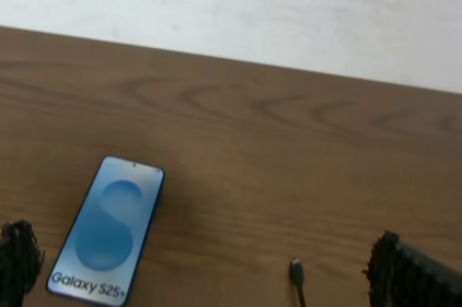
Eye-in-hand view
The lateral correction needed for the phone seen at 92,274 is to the left.
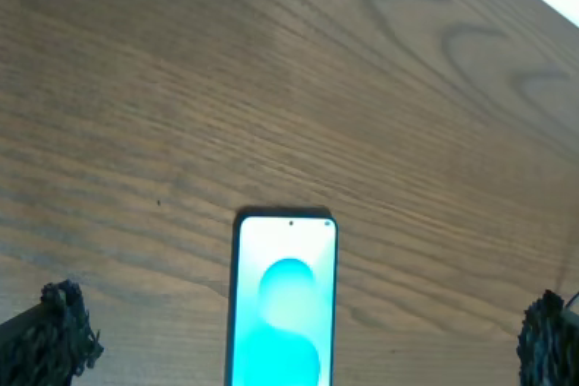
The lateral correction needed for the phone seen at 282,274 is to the left.
